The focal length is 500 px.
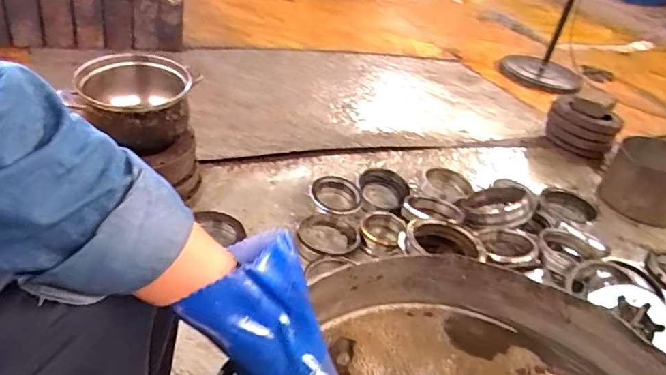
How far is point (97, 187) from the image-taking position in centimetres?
32.2

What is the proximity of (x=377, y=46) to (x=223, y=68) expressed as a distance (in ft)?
2.182

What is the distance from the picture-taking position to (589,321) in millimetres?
570

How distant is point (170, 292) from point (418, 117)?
1369mm

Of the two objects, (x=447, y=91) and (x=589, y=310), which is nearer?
(x=589, y=310)

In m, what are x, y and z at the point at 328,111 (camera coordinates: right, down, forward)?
(-0.015, -0.245, 1.608)

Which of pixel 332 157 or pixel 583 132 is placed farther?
pixel 583 132

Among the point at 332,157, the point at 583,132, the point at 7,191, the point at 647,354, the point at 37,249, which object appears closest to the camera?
the point at 7,191

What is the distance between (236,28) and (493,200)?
1343 mm

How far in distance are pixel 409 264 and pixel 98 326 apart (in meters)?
0.330

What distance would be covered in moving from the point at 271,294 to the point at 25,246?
0.168m

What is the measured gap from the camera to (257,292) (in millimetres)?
383

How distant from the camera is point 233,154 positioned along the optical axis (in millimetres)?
1300

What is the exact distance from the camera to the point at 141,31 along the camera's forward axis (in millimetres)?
1698

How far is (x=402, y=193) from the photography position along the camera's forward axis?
1.268 meters

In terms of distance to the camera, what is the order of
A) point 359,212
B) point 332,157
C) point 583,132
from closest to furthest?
point 359,212 → point 332,157 → point 583,132

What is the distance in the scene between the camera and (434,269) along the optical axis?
58.5 centimetres

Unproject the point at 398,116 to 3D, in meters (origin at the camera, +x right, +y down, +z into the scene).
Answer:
(0.212, -0.231, 1.613)

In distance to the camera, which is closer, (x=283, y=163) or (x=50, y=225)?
(x=50, y=225)

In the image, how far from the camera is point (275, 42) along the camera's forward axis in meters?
2.044

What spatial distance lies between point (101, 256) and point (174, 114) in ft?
2.291

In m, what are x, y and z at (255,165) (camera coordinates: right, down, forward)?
(-0.190, -0.054, 1.221)

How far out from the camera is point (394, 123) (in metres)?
1.591
